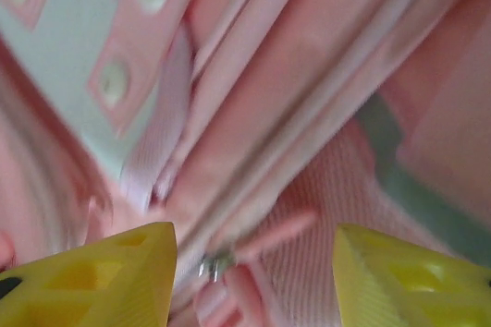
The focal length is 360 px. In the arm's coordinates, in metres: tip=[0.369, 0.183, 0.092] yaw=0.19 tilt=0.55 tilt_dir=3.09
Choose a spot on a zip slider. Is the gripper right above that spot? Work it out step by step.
Zip slider: at (210, 266)
Going straight down, the gripper lands at: (292, 198)
Error right in the picture ~ -0.025 m
Error up in the picture ~ -0.030 m
Picture right, in the arm's axes = (cos(yaw), sin(yaw)) = (cos(0.19), sin(0.19)) = (0.982, 0.189)
Picture up, in the arm's axes = (-sin(yaw), cos(yaw)) = (-0.189, 0.982)
Move = error right * picture right + error up * picture up = -0.025 * (0.982, 0.189) + (-0.030) * (-0.189, 0.982) = (-0.019, -0.034) m
Target = tip + move = (0.369, 0.183) + (-0.019, -0.034) = (0.350, 0.149) m
Length of the move = sqrt((-0.019)**2 + (-0.034)**2) = 0.039 m
Lined up (within 0.02 m)? 0.039 >= 0.02, so no
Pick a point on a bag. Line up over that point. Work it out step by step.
Bag: at (279, 0)
Going straight down, the gripper lands at: (292, 198)
Error right in the picture ~ -0.002 m
Error up in the picture ~ 0.059 m
Picture right, in the arm's axes = (cos(yaw), sin(yaw)) = (cos(0.19), sin(0.19)) = (0.982, 0.189)
Picture up, in the arm's axes = (-sin(yaw), cos(yaw)) = (-0.189, 0.982)
Move = error right * picture right + error up * picture up = -0.002 * (0.982, 0.189) + 0.059 * (-0.189, 0.982) = (-0.013, 0.058) m
Target = tip + move = (0.369, 0.183) + (-0.013, 0.058) = (0.356, 0.241) m
Length of the move = sqrt((-0.013)**2 + 0.058**2) = 0.059 m
Lined up before the move (within 0.02 m)? 0.059 >= 0.02, so no
